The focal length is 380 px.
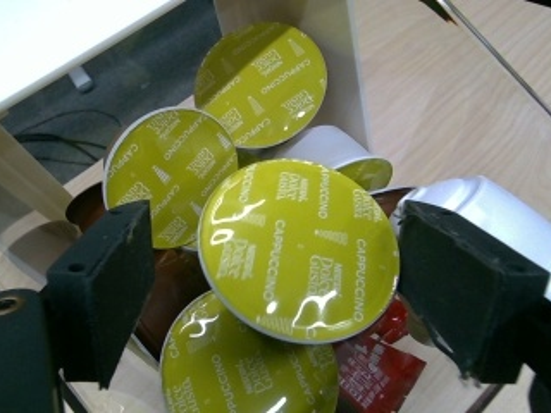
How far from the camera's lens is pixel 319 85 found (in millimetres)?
146

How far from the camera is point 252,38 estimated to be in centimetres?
15.1

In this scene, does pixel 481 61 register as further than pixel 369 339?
Yes

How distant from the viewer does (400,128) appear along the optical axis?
38.8 centimetres

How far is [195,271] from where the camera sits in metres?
0.14

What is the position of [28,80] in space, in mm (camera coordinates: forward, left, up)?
(84, 59, 30)

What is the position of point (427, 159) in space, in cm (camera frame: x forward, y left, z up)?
(36.3, -14.2, 4.5)

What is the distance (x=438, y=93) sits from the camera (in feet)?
1.33

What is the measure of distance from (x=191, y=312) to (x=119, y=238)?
0.05 meters

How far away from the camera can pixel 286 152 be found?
15.5 centimetres

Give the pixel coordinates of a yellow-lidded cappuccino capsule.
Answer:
[298, 236]

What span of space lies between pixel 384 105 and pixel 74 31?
361mm

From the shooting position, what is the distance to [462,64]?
1.392 feet

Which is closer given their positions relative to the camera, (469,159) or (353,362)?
(353,362)

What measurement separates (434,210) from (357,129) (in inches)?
3.13

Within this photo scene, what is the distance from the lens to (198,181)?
0.462ft

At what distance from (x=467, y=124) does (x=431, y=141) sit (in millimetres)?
41
